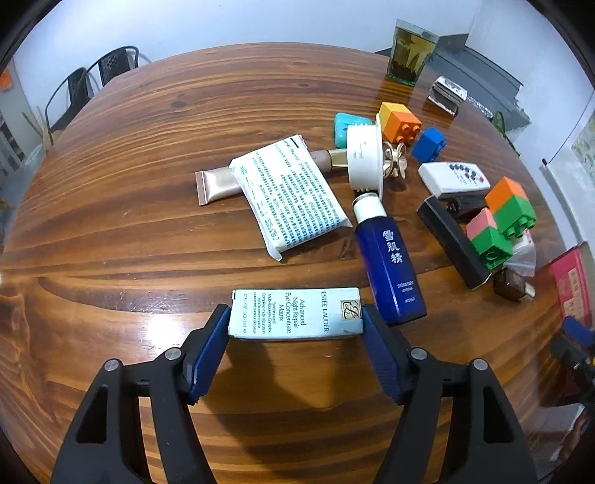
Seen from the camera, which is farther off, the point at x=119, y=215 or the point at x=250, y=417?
The point at x=119, y=215.
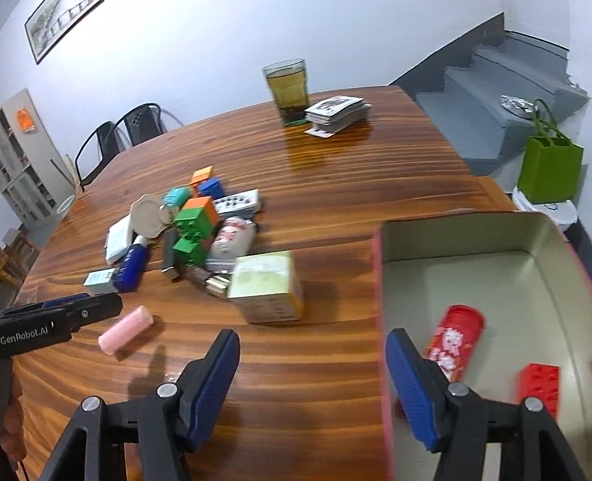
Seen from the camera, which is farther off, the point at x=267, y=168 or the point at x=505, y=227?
The point at x=267, y=168.
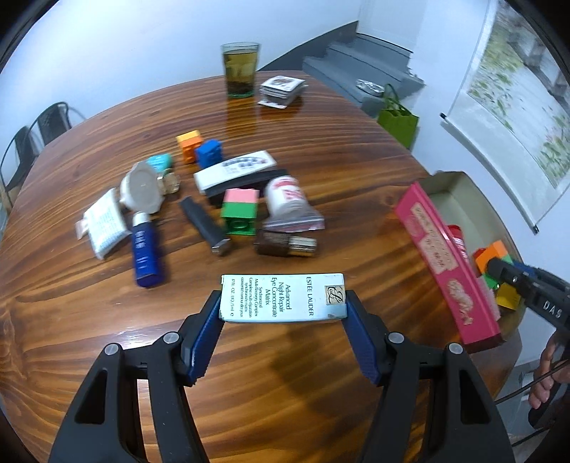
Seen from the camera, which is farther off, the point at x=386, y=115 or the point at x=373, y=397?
The point at x=386, y=115.
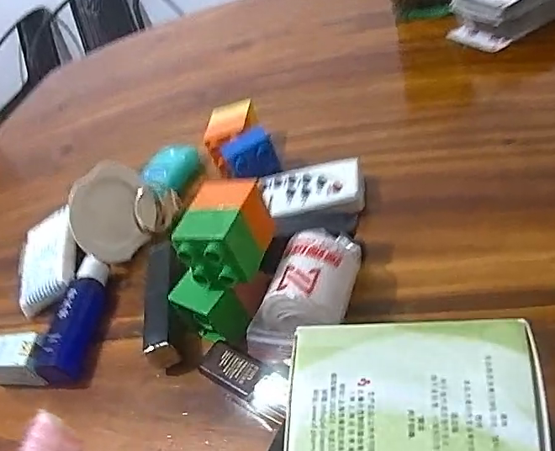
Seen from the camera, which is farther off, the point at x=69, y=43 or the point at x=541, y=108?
The point at x=69, y=43.
